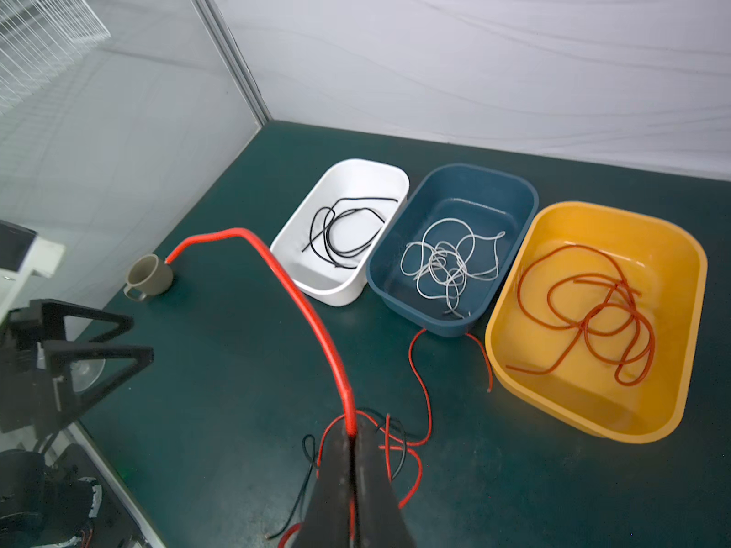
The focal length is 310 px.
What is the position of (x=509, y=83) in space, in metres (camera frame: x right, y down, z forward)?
(0.228, -0.286, 0.492)

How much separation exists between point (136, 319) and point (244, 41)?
24.10 inches

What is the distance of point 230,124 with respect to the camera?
77.0 centimetres

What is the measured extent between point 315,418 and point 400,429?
11.1cm

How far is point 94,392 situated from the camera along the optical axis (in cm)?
25.8

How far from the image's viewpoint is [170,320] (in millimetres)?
551

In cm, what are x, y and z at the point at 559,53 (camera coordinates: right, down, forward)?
(27.0, -29.0, 43.3)

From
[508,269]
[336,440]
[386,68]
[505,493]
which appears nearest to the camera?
[336,440]

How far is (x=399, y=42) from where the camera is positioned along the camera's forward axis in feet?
1.704

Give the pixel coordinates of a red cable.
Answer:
[302, 299]

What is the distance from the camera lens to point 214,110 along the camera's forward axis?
28.44 inches

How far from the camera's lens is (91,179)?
558 millimetres

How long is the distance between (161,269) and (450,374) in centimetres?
53.4

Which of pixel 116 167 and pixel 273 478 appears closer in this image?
pixel 273 478

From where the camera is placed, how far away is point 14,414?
0.731 ft

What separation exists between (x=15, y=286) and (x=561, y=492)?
1.683ft

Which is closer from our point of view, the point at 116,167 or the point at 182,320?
the point at 182,320

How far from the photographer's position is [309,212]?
536mm
